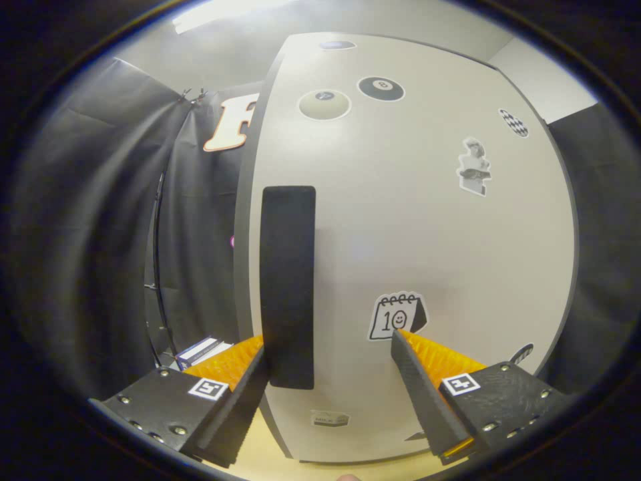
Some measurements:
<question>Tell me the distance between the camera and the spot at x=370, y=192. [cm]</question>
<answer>14.4</answer>
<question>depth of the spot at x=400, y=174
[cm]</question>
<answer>14.4</answer>
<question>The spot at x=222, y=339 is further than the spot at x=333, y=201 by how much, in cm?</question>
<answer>50.6</answer>
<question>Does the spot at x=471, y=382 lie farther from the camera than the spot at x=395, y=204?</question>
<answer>no</answer>
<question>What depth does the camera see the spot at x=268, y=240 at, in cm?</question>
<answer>10.8</answer>
